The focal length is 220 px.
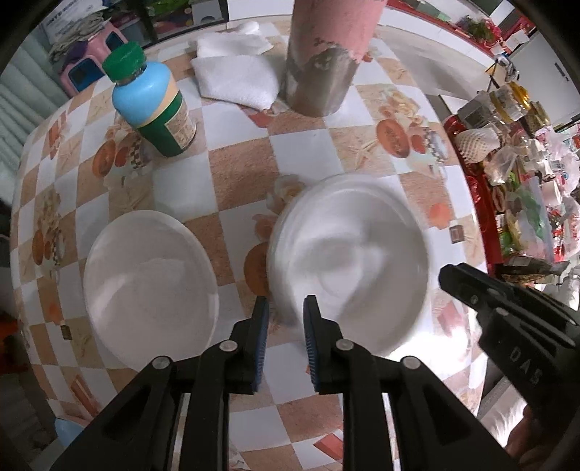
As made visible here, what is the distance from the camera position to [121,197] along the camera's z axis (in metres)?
0.188

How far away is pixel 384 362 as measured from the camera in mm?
69

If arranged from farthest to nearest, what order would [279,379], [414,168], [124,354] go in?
[414,168] > [279,379] > [124,354]

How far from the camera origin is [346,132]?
211 millimetres

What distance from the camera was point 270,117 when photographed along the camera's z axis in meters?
0.207

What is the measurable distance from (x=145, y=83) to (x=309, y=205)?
15.2 cm

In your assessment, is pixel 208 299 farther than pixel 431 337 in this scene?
No

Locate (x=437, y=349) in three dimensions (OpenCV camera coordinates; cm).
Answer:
(17.9, 12.1, 19.6)

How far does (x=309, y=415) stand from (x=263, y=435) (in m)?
0.056

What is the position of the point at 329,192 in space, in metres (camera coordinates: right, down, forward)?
(0.033, -0.040, 0.158)

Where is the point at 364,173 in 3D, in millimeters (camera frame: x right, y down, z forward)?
(81, -75, 208)

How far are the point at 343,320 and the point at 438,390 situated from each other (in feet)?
0.410

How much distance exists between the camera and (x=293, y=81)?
6.72 inches

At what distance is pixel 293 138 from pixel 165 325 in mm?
222

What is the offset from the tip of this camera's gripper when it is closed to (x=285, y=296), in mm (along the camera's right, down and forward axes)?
(1, -2, 16)

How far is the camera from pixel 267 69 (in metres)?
0.174

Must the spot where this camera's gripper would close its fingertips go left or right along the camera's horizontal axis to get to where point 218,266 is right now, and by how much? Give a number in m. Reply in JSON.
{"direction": "left", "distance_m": 0.058}

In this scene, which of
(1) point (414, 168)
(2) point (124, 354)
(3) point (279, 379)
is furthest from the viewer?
(1) point (414, 168)

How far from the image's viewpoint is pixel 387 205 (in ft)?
0.535

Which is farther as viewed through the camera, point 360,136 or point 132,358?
point 360,136

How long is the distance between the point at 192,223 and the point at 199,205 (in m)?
0.018

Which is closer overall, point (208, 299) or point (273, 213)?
point (208, 299)

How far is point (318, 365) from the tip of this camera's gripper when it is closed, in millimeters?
60

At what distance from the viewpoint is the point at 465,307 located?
0.646 ft

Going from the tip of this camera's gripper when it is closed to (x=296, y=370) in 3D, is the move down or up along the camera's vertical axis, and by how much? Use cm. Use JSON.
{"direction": "down", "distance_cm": 8.1}

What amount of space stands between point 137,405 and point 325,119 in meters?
0.269

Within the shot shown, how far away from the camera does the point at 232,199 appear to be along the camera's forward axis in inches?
7.74
